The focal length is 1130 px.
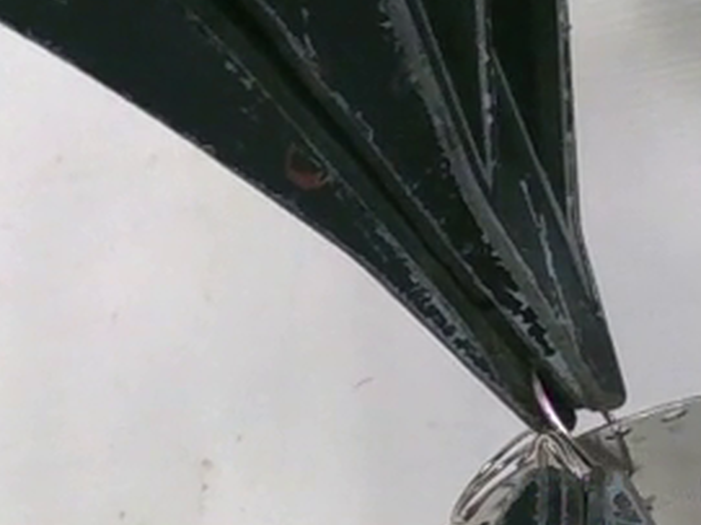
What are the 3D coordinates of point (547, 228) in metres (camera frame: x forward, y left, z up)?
(0.169, -0.030, 0.005)

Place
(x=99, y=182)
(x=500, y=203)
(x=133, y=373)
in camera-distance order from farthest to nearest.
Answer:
(x=99, y=182)
(x=133, y=373)
(x=500, y=203)

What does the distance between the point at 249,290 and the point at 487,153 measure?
0.316m

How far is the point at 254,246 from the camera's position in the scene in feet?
1.554

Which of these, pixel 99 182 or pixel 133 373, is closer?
pixel 133 373

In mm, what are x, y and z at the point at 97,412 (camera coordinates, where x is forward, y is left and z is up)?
(475, 98, -60)

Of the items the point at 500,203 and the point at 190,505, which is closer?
the point at 500,203

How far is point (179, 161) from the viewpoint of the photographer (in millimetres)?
506

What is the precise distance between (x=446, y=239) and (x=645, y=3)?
328 millimetres

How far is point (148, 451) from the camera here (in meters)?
0.459

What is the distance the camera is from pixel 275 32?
14.1cm

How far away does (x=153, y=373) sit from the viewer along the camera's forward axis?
47.1 cm

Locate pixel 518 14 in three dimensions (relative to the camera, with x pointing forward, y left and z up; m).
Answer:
(0.181, -0.027, 0.040)

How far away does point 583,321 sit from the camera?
0.536 ft

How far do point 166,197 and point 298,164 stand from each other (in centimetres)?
35.9

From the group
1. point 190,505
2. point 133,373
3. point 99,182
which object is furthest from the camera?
point 99,182

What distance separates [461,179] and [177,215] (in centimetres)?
35.9

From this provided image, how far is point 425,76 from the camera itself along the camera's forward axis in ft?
0.464

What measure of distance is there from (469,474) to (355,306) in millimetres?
83

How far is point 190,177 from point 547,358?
35.9 cm

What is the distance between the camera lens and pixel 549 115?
178 millimetres

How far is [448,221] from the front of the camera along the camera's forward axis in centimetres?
14.9

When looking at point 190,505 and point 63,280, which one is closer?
point 190,505
